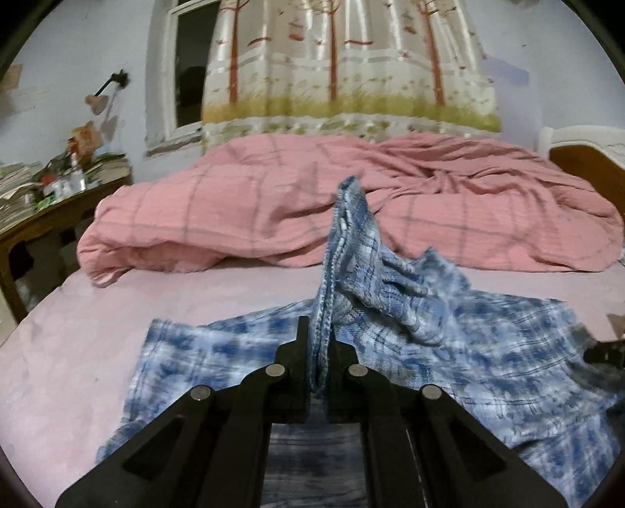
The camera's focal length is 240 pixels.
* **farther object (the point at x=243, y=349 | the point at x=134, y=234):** The point at x=134, y=234
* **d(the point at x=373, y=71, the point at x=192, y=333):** 100.5cm
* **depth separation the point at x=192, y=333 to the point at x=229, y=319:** 4.8cm
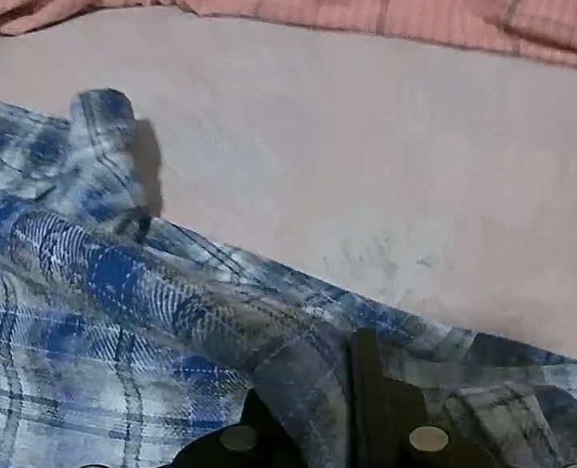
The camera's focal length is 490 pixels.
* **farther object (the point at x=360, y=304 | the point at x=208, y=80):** The point at x=208, y=80
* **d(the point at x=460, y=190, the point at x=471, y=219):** 2.2cm
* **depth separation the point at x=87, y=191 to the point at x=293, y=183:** 4.0cm
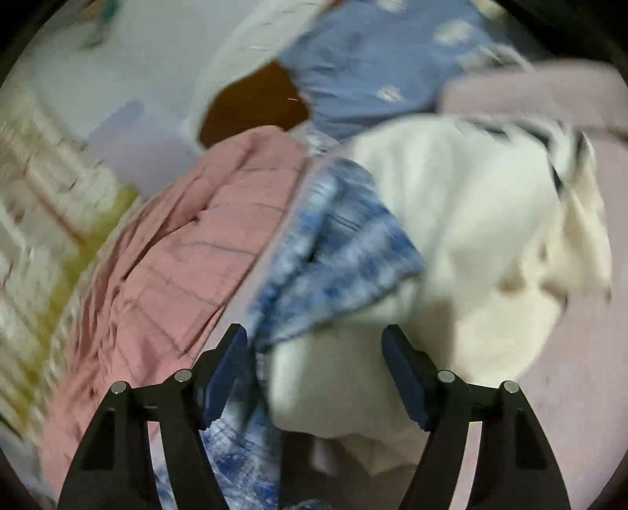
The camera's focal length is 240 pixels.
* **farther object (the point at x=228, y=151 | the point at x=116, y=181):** The point at x=116, y=181
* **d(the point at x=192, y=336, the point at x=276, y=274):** 30.3cm
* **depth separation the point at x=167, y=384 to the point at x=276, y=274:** 10.2cm
